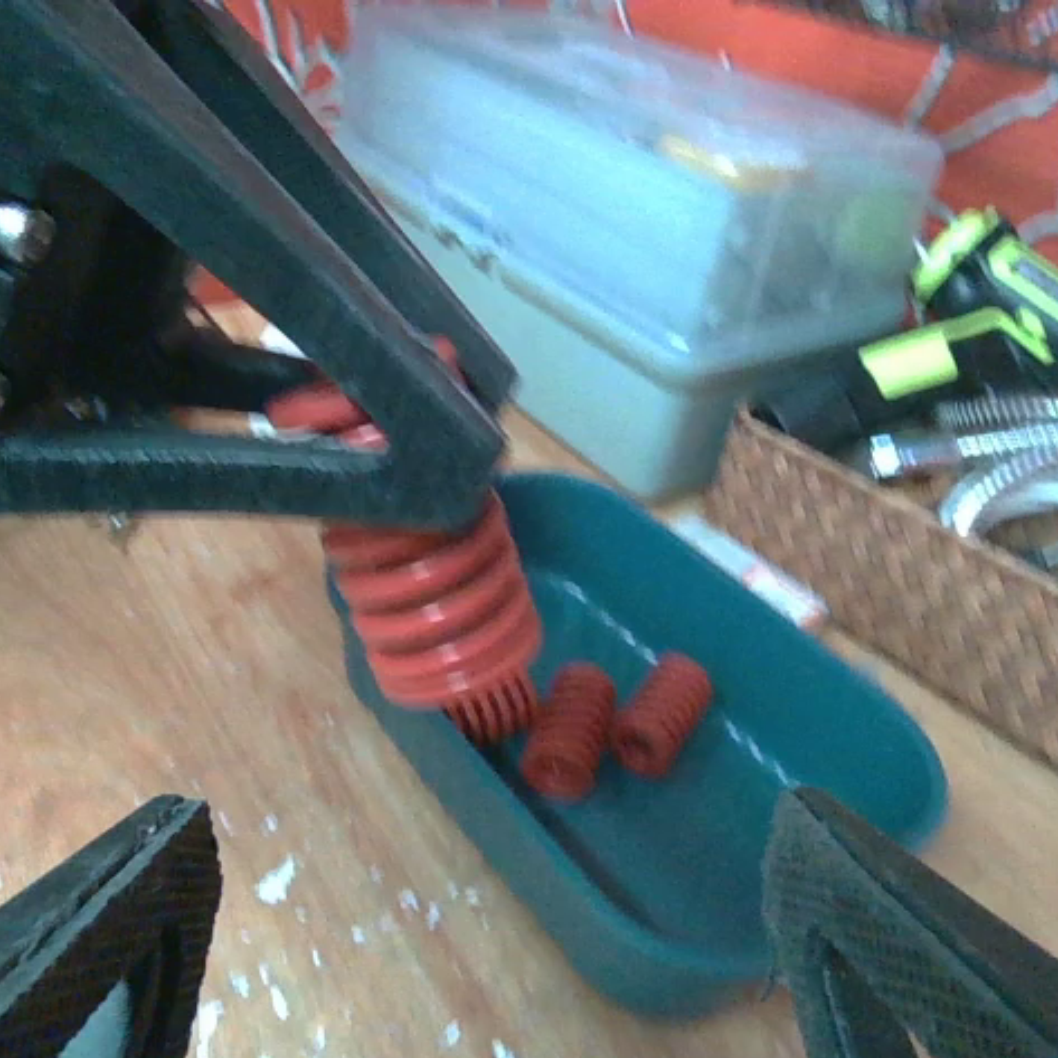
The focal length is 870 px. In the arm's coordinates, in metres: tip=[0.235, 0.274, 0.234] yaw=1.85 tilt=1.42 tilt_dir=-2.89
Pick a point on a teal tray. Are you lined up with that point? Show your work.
Teal tray: at (716, 741)
Where the gripper would land, going straight down: below the image
Offset right in the image ≈ 0.134 m
Offset up in the image ≈ 0.208 m
Image right, in the arm's axes = (cos(yaw), sin(yaw)) = (cos(1.85), sin(1.85)) = (-0.276, 0.961)
Image up, in the arm's axes = (-sin(yaw), cos(yaw)) = (-0.961, -0.276)
Move = offset right · image right + offset up · image up = 0.134 · (-0.276, 0.961) + 0.208 · (-0.961, -0.276) = (-0.237, 0.071) m
New position = tip + move = (0.235, 0.274) + (-0.237, 0.071) = (-0.002, 0.345) m
Distance to move = √((-0.237)² + 0.071²) = 0.247 m
Lined up (within 0.02 m)? 0.247 ≥ 0.02, so no
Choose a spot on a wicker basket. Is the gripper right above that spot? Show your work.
Wicker basket: at (996, 582)
Where the gripper would land, going straight down: below the image
Offset right in the image ≈ 0.251 m
Offset up in the image ≈ 0.252 m
Image right, in the arm's axes = (cos(yaw), sin(yaw)) = (cos(1.85), sin(1.85)) = (-0.276, 0.961)
Image up, in the arm's axes = (-sin(yaw), cos(yaw)) = (-0.961, -0.276)
Move = offset right · image right + offset up · image up = 0.251 · (-0.276, 0.961) + 0.252 · (-0.961, -0.276) = (-0.311, 0.172) m
New position = tip + move = (0.235, 0.274) + (-0.311, 0.172) = (-0.076, 0.446) m
Distance to move = √((-0.311)² + 0.172²) = 0.355 m
Lined up (within 0.02 m)? 0.355 ≥ 0.02, so no
